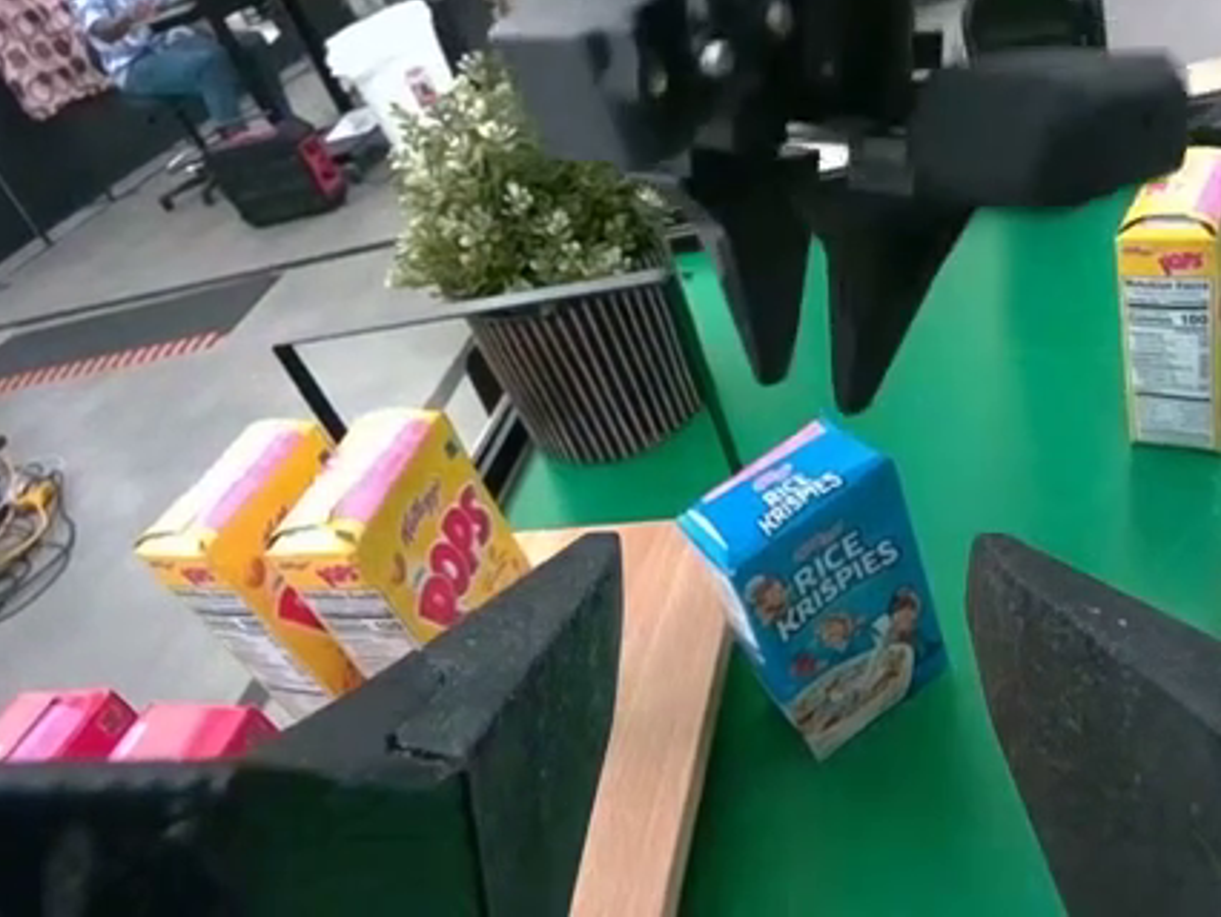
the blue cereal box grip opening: 7.7cm.
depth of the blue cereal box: 33.9cm.
